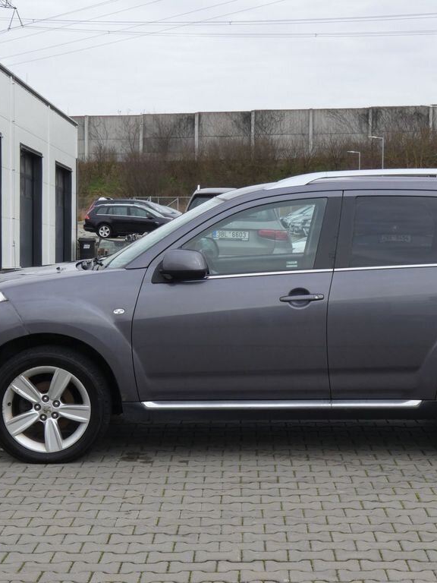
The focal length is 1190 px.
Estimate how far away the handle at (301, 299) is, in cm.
671.5
